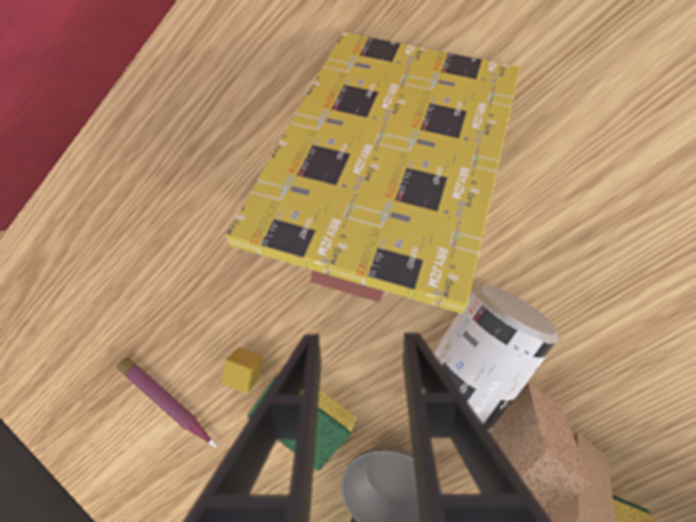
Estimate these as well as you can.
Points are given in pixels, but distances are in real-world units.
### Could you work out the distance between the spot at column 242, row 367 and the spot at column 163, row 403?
Approx. 5.0 inches.

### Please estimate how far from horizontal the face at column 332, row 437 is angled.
Approx. 0°.

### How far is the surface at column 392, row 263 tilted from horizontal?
Approx. 48°.

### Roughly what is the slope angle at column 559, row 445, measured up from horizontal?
Approx. 90°.

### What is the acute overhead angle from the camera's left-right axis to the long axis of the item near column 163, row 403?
Approx. 40°.

